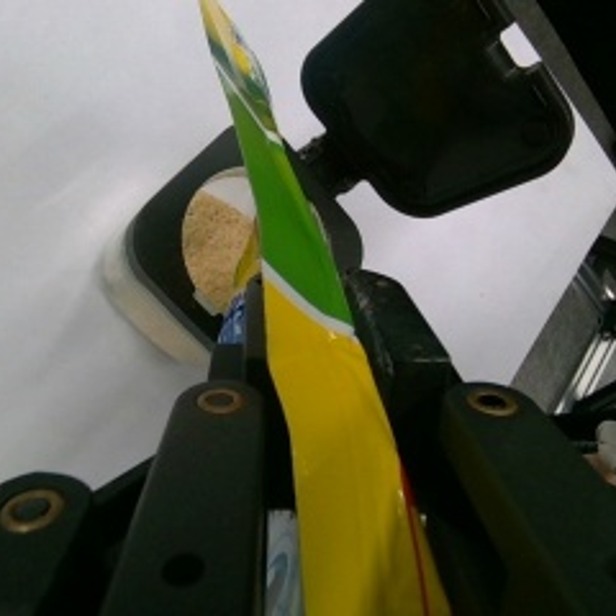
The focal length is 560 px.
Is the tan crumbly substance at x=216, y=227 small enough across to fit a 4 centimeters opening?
yep
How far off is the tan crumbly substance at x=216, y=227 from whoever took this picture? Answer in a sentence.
Its depth is about 19.5 centimeters.
